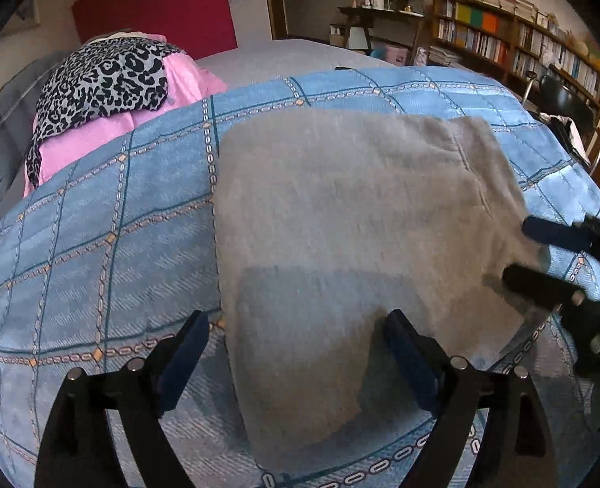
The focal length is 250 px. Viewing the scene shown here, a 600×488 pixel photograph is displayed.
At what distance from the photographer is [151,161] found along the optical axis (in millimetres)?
252

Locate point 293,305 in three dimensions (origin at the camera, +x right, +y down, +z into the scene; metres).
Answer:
(-0.003, 0.026, 0.103)

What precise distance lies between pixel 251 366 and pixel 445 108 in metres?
0.43

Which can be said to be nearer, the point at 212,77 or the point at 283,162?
the point at 283,162

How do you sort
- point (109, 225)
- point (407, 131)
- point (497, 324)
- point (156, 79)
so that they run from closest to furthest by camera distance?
point (497, 324) → point (407, 131) → point (109, 225) → point (156, 79)

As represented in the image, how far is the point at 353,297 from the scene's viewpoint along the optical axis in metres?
0.11

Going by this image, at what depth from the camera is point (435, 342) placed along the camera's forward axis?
7.8 centimetres

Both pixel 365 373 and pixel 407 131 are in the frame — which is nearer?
pixel 365 373

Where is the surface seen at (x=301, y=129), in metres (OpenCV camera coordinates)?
(0.001, -0.084, 0.167)

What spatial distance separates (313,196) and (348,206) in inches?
0.82

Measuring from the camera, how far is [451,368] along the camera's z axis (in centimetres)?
6.4

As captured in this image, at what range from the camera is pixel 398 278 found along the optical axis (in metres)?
0.12

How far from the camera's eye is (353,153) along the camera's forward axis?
0.16 m

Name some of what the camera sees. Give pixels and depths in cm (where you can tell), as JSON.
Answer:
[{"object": "blue checked bedspread", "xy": [99, 233], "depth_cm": 20.8}, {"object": "dark chair", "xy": [564, 102]}, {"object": "grey pants", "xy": [346, 233], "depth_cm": 12.7}, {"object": "leopard-print cloth", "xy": [107, 79]}]

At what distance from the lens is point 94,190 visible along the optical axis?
0.772ft

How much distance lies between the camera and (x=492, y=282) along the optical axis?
0.388 feet

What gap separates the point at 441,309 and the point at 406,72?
0.45m

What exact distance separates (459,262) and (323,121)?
14.3 cm
